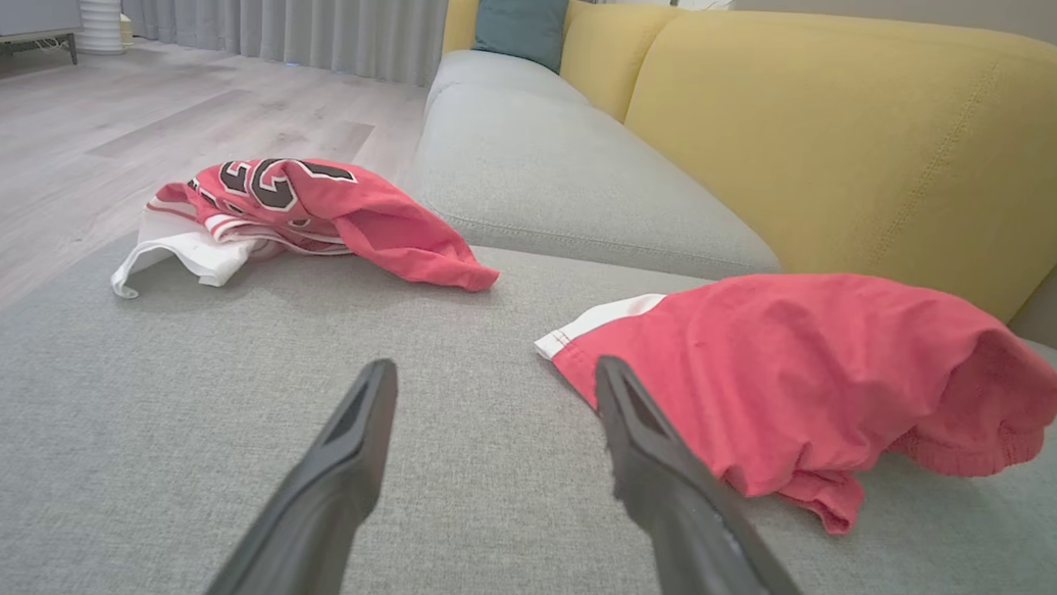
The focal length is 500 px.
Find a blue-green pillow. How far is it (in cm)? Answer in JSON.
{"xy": [521, 5], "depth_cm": 244.9}
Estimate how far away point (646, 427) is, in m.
0.084
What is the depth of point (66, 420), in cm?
22.7
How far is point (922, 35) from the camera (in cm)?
63.7
